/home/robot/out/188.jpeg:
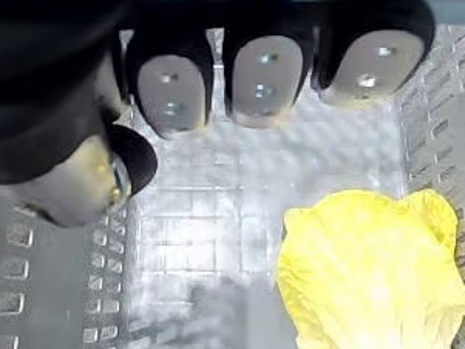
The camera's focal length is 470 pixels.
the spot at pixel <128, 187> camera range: 99 millimetres
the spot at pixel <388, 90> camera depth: 93 millimetres
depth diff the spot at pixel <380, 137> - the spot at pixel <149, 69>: 279 millimetres
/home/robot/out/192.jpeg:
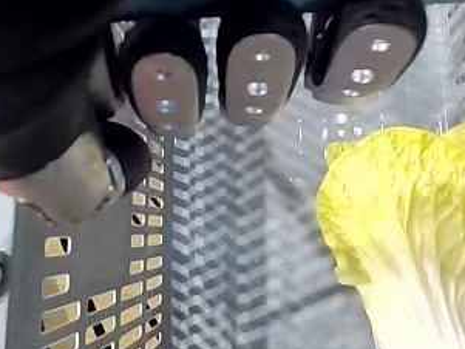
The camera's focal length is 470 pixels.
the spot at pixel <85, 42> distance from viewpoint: 59 millimetres
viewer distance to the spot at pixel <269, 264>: 333 millimetres
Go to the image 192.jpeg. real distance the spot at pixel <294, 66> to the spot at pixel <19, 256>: 123 millimetres
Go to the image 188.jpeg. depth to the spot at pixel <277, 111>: 98 millimetres
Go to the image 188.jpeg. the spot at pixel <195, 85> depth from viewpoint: 87 millimetres
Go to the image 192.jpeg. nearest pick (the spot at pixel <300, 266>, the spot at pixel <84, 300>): the spot at pixel <84, 300>
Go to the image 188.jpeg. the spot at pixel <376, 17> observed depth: 78 millimetres
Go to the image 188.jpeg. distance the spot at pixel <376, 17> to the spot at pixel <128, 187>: 58 millimetres
